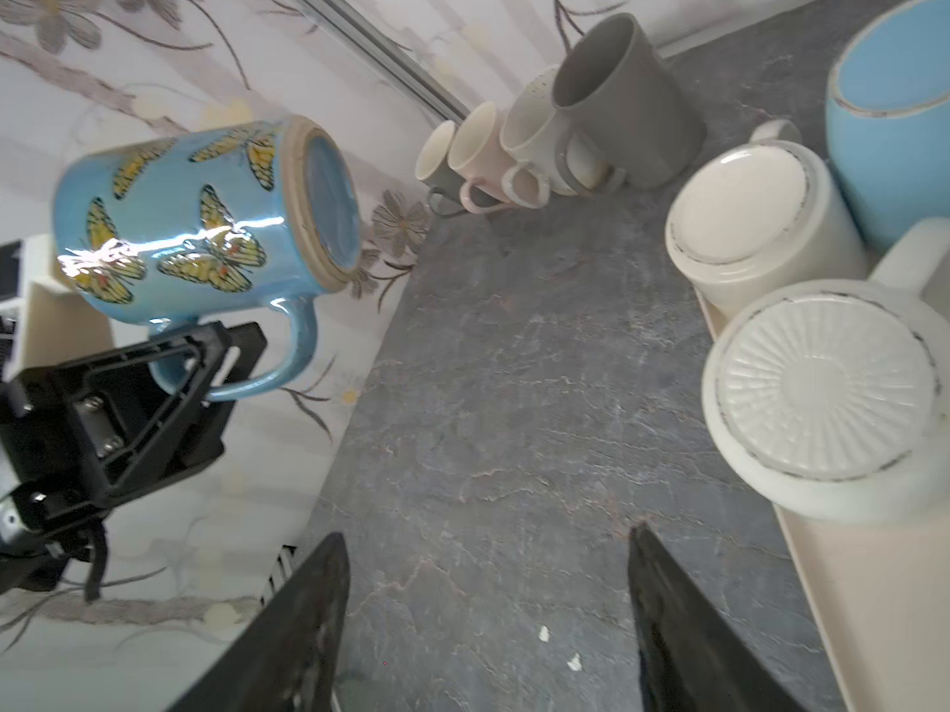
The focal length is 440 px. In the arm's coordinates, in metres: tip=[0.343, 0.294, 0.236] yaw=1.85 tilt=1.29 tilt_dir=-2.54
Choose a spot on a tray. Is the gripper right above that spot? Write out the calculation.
Tray: pixel (928, 606)
Spot straight below the gripper: (830, 636)
Error right in the picture ≈ 0.041 m
Error up in the picture ≈ 0.007 m
Picture right, in the arm's axes = (cos(yaw), sin(yaw)) = (cos(1.85), sin(1.85)) = (-0.276, 0.961)
Picture up, in the arm's axes = (-sin(yaw), cos(yaw)) = (-0.961, -0.276)
Move = error right × picture right + error up × picture up = 0.041 × (-0.276, 0.961) + 0.007 × (-0.961, -0.276) = (-0.018, 0.037) m
Target = tip + move = (0.343, 0.294) + (-0.018, 0.037) = (0.325, 0.331) m
Distance to move = √((-0.018)² + 0.037²) = 0.041 m
Lined up (within 0.02 m)? 0.041 ≥ 0.02, so no
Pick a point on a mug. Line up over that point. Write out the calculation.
Mug: pixel (185, 228)
Spot straight below the gripper: (830, 636)
Error right in the picture ≈ -0.096 m
Error up in the picture ≈ 0.120 m
Picture right, in the arm's axes = (cos(yaw), sin(yaw)) = (cos(1.85), sin(1.85)) = (-0.276, 0.961)
Picture up, in the arm's axes = (-sin(yaw), cos(yaw)) = (-0.961, -0.276)
Move = error right × picture right + error up × picture up = -0.096 × (-0.276, 0.961) + 0.120 × (-0.961, -0.276) = (-0.089, -0.125) m
Target = tip + move = (0.343, 0.294) + (-0.089, -0.125) = (0.254, 0.169) m
Distance to move = √((-0.089)² + (-0.125)²) = 0.153 m
Lined up before the move (within 0.02 m)? 0.153 ≥ 0.02, so no
